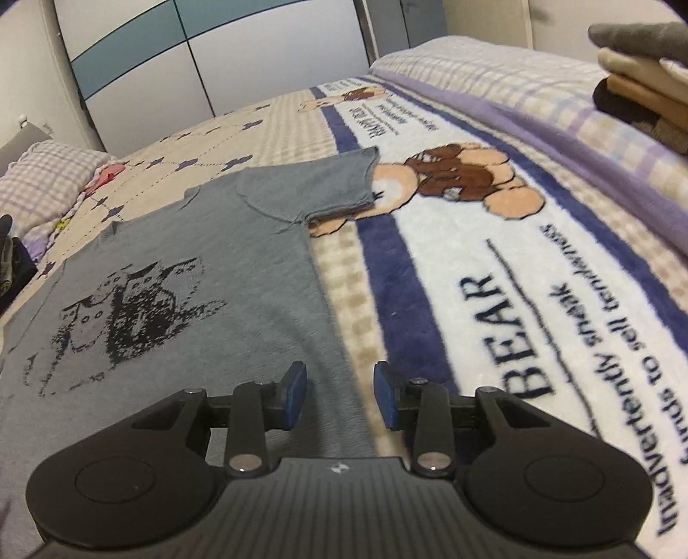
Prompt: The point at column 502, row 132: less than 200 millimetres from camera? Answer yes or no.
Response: No

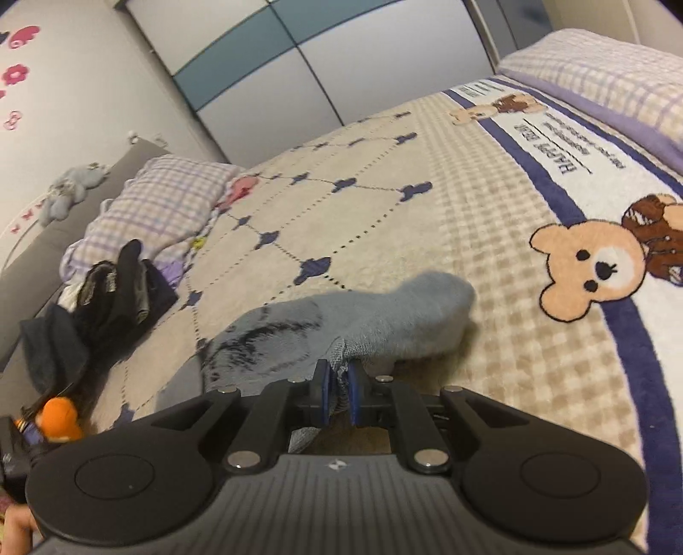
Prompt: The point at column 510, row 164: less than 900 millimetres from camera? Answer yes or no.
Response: Yes

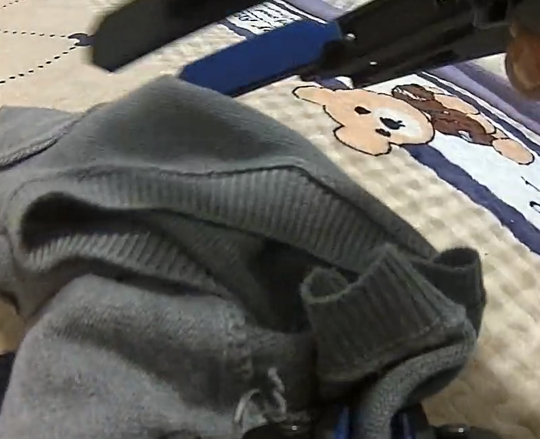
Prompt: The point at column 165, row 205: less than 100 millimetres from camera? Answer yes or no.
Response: No

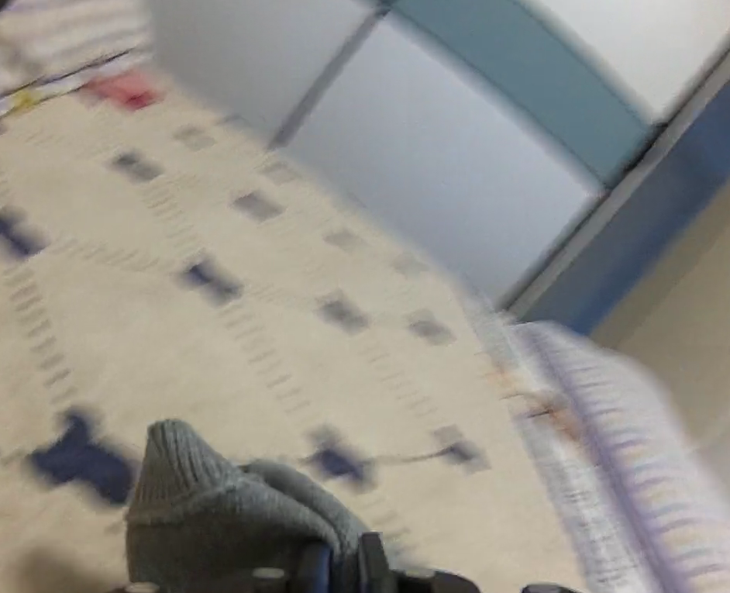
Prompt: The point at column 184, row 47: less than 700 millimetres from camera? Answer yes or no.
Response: No

